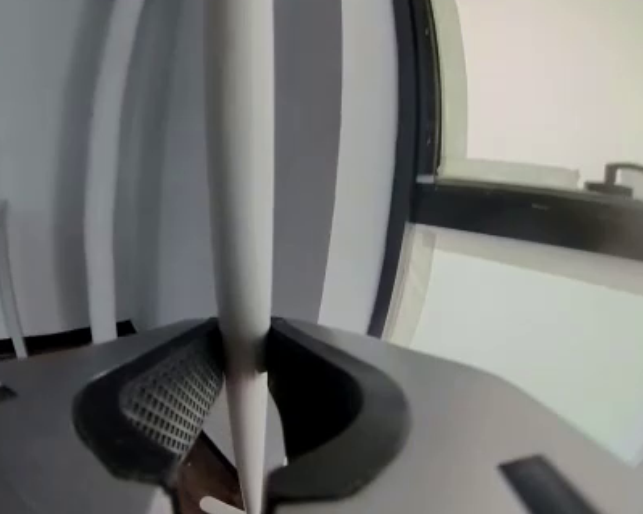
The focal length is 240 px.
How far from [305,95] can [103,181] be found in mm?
614

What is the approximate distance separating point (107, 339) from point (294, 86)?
3.044 ft

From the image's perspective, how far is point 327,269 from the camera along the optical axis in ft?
1.143

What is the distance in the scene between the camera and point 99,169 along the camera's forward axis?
18.14 inches

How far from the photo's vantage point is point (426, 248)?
0.593 metres

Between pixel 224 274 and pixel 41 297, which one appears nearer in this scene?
pixel 224 274

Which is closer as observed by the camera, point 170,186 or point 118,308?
point 170,186

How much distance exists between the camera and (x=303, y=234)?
0.358 m

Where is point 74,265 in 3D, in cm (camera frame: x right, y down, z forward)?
(-112.4, 10.5, 78.1)

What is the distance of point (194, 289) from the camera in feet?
1.980

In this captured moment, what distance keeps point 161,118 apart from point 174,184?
290 mm

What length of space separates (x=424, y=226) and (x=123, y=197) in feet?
3.854

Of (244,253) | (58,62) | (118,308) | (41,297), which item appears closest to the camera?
(244,253)

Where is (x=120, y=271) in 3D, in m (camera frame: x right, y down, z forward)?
(-0.964, 0.119, 0.943)

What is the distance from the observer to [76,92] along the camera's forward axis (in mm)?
543

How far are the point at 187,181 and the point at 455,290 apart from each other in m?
0.725

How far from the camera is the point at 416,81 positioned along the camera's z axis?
0.445m

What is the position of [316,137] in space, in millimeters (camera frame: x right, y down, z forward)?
(-1, -164, 316)

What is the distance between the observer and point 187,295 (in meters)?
0.632

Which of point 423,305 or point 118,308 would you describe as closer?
point 423,305

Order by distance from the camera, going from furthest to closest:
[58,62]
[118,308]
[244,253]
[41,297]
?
[118,308], [41,297], [58,62], [244,253]

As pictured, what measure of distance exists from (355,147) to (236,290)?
1.033 feet

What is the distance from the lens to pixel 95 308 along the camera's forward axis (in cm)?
56.8
